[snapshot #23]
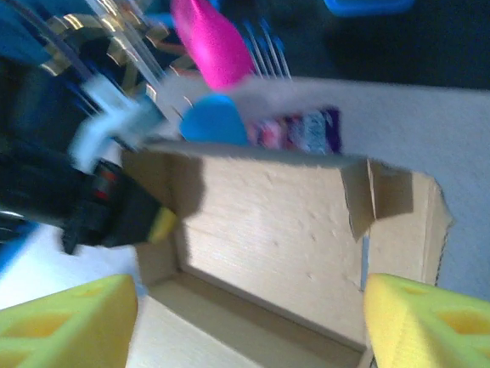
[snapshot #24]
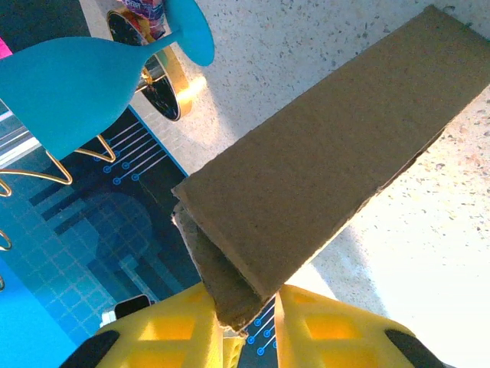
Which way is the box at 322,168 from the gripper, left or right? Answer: right
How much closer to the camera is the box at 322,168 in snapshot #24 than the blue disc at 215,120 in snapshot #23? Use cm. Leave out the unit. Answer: 36.5
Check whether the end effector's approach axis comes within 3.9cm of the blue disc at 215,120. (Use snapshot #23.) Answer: no
